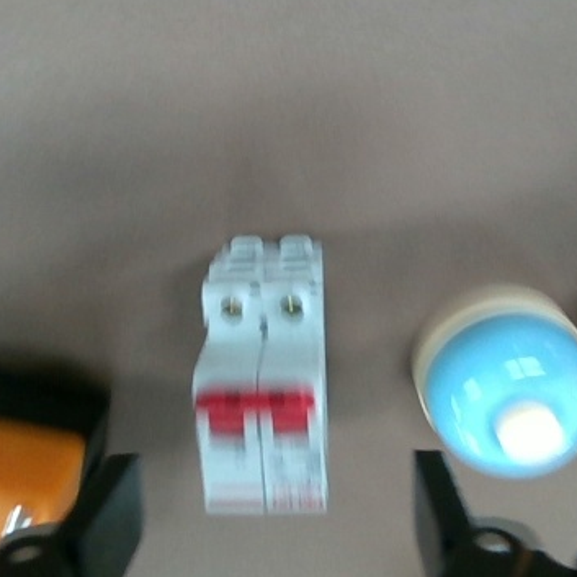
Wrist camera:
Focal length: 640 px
[INFO] the breaker at pixel (260, 411) width estimate: 3.5 cm.
[INFO] the breaker at pixel (260, 411) size along longest axis: 8.8 cm.
